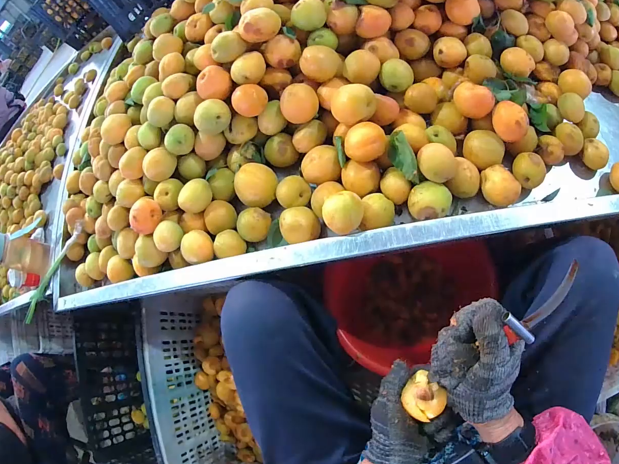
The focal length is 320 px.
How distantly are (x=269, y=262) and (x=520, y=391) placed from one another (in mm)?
334

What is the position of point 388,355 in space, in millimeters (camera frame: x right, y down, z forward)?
(146, 235, 552)

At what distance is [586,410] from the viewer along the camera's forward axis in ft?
0.675

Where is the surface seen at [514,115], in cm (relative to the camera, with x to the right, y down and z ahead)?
(23.5, -14.9, 29.9)

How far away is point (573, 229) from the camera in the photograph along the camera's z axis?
0.519 metres

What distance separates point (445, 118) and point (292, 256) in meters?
0.261

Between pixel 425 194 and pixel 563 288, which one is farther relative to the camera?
pixel 425 194

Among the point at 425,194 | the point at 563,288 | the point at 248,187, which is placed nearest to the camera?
the point at 563,288

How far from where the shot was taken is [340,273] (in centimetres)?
58.0

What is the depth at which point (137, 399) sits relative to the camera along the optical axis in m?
0.861

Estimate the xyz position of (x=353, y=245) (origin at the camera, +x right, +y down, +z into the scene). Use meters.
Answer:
(0.048, 0.014, 0.336)

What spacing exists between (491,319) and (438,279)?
20.91 inches

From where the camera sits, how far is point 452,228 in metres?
0.312

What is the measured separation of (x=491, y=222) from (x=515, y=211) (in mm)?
35

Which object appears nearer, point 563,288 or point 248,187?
point 563,288

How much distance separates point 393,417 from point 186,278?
0.302 metres

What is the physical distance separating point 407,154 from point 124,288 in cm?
45.6

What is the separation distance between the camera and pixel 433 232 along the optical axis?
316 mm

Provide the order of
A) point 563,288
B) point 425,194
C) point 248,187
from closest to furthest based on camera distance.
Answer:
point 563,288
point 425,194
point 248,187

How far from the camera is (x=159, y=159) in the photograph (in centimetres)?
39.9

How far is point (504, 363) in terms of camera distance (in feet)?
0.664

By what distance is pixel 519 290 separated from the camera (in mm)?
339
